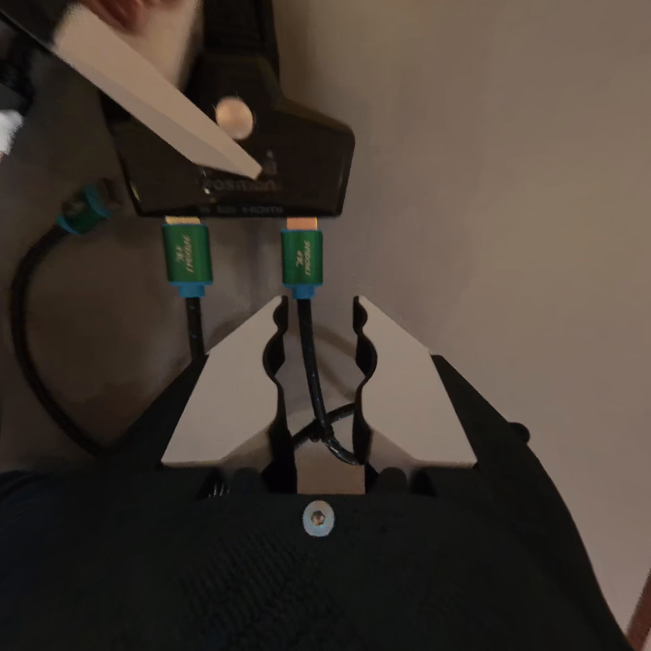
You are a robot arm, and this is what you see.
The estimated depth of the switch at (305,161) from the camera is 122 millimetres.
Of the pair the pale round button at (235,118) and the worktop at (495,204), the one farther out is the worktop.
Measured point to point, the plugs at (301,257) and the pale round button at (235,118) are 61 millimetres apart.
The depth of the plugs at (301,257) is 129 millimetres.
